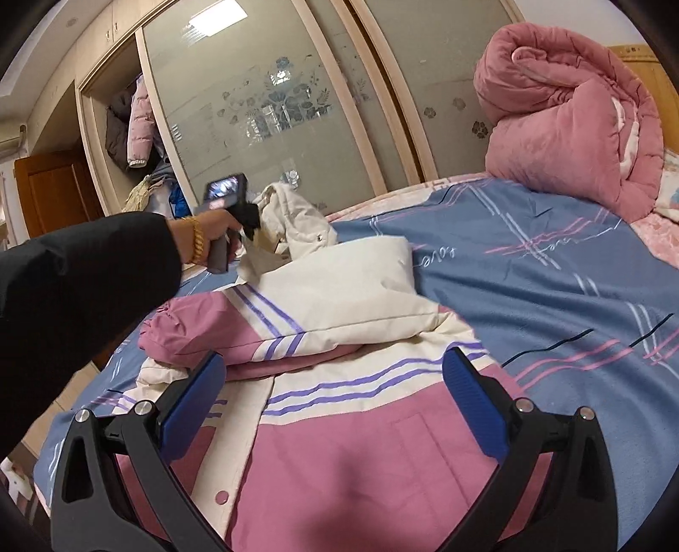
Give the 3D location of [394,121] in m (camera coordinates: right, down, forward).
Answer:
(0.234, -0.614, 0.883)

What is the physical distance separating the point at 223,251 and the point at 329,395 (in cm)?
26.1

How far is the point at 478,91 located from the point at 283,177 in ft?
2.652

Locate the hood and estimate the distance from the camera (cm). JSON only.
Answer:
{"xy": [297, 217], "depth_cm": 51.7}

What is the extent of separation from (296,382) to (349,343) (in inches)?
2.77

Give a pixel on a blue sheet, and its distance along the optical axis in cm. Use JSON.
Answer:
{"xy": [531, 272], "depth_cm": 26.1}

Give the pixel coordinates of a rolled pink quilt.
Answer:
(569,115)

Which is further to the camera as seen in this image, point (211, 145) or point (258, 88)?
point (211, 145)

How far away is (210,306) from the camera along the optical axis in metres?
0.389

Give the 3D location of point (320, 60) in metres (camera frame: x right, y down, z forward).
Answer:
(-0.057, -0.839, 0.753)

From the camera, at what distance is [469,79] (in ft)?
2.427

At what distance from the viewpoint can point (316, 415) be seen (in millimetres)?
204

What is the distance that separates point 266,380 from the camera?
0.915 ft

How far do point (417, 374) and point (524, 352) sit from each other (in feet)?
0.351

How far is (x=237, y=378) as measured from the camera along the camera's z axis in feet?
0.939

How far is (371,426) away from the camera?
174 mm

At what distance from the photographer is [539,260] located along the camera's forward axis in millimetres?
282

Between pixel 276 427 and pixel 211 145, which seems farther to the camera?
pixel 211 145

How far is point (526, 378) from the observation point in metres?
0.164

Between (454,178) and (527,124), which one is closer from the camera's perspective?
(527,124)
